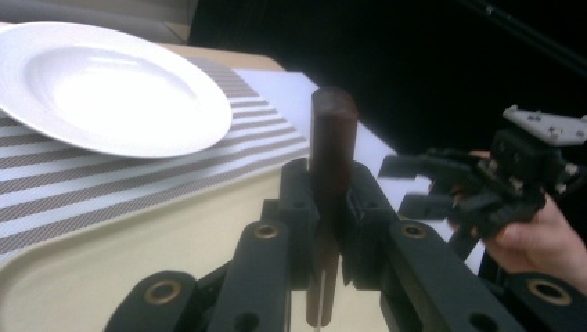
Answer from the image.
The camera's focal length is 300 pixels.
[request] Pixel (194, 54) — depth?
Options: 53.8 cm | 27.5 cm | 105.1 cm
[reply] 53.8 cm
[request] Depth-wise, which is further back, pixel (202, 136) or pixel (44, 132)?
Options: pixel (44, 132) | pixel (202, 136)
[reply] pixel (202, 136)
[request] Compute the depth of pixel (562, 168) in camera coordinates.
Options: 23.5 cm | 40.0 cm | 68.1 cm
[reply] 23.5 cm
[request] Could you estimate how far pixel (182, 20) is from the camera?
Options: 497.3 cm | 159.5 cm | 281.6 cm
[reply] 159.5 cm
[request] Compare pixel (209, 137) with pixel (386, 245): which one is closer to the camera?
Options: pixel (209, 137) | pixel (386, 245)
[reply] pixel (386, 245)
